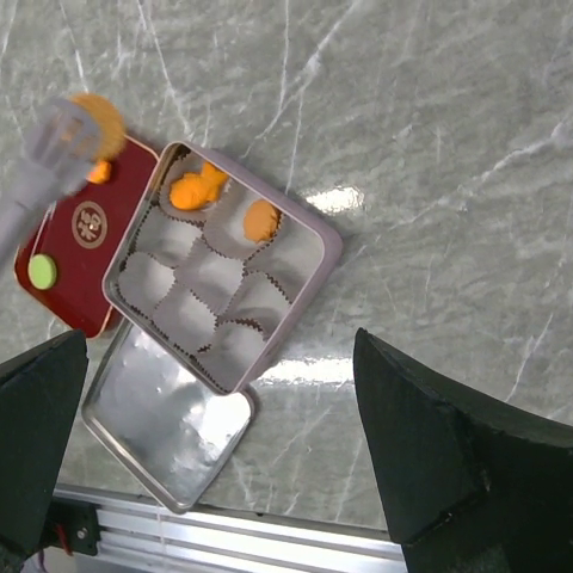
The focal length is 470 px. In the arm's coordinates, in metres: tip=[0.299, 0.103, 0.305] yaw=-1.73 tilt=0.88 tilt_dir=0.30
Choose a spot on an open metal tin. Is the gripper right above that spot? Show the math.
Open metal tin: at (326, 245)
Where the gripper would land: (393, 271)
Error right in the image: about -0.044 m
Error up in the image: about 0.023 m
Image right, in the arm's axes = (cos(yaw), sin(yaw)) = (cos(-1.73), sin(-1.73)) = (-0.159, -0.987)
Image up, in the arm's axes = (-sin(yaw), cos(yaw)) = (0.987, -0.159)
Move = error right * image right + error up * image up = -0.044 * (-0.159, -0.987) + 0.023 * (0.987, -0.159) = (0.030, 0.040) m
New position = tip + move = (0.299, 0.103) + (0.030, 0.040) = (0.329, 0.143) m
Distance to move = sqrt(0.030^2 + 0.040^2) = 0.050 m
Lined up (within 0.02 m)? 0.050 >= 0.02, so no
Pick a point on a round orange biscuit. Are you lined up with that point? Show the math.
Round orange biscuit: at (260, 219)
Where the gripper would land: (393, 271)
Error right in the image: about -0.114 m
Error up in the image: about 0.046 m
Image right, in the arm's axes = (cos(yaw), sin(yaw)) = (cos(-1.73), sin(-1.73)) = (-0.159, -0.987)
Image up, in the arm's axes = (-sin(yaw), cos(yaw)) = (0.987, -0.159)
Move = error right * image right + error up * image up = -0.114 * (-0.159, -0.987) + 0.046 * (0.987, -0.159) = (0.064, 0.105) m
New position = tip + move = (0.299, 0.103) + (0.064, 0.105) = (0.363, 0.208) m
Distance to move = sqrt(0.064^2 + 0.105^2) = 0.123 m
Lined up (within 0.02 m)? 0.123 >= 0.02, so no
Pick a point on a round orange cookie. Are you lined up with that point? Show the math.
Round orange cookie: at (96, 119)
Where the gripper would land: (393, 271)
Error right in the image: about -0.178 m
Error up in the image: about 0.114 m
Image right, in the arm's axes = (cos(yaw), sin(yaw)) = (cos(-1.73), sin(-1.73)) = (-0.159, -0.987)
Image up, in the arm's axes = (-sin(yaw), cos(yaw)) = (0.987, -0.159)
Move = error right * image right + error up * image up = -0.178 * (-0.159, -0.987) + 0.114 * (0.987, -0.159) = (0.141, 0.158) m
New position = tip + move = (0.299, 0.103) + (0.141, 0.158) = (0.440, 0.261) m
Distance to move = sqrt(0.141^2 + 0.158^2) = 0.212 m
Lined up (within 0.02 m)? 0.212 >= 0.02, so no
